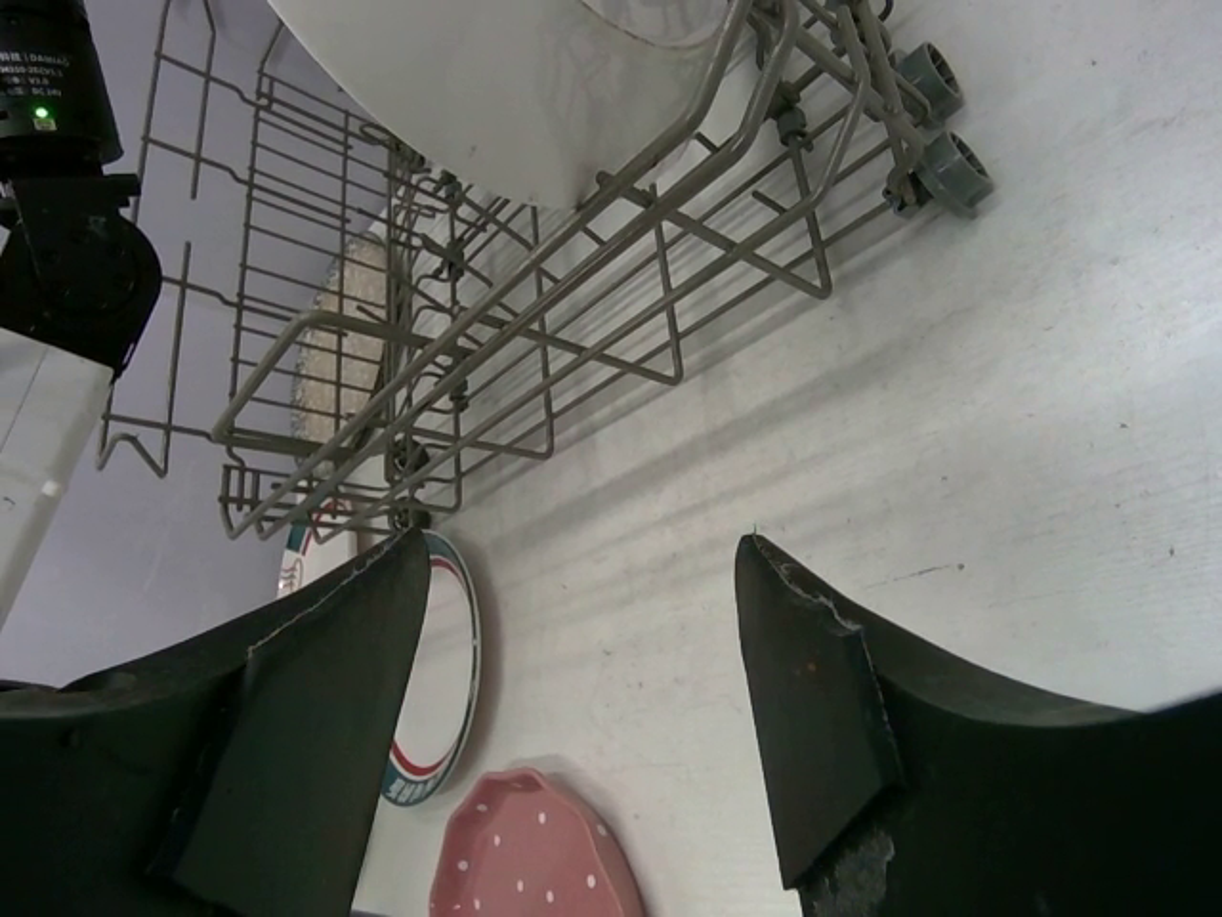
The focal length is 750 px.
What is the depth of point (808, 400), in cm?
34.8
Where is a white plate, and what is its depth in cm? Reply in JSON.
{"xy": [443, 688], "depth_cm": 54.8}
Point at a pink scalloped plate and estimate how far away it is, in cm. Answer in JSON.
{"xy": [527, 851], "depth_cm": 43.5}
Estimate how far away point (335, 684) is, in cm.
10.1
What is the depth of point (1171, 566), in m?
0.23
